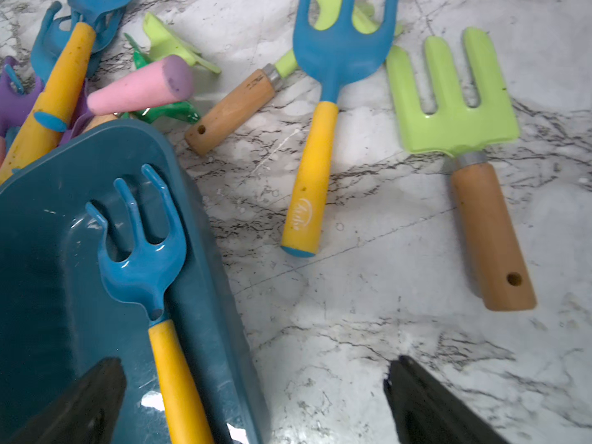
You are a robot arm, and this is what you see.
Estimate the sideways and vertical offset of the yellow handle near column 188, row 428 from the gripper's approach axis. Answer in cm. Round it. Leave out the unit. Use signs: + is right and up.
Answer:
[-4, -10]
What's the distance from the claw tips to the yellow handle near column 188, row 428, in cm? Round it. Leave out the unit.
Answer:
12
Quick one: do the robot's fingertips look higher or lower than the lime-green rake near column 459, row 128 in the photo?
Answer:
lower
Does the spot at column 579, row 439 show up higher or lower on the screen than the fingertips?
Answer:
lower
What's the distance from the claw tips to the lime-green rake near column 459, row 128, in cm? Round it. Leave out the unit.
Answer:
20
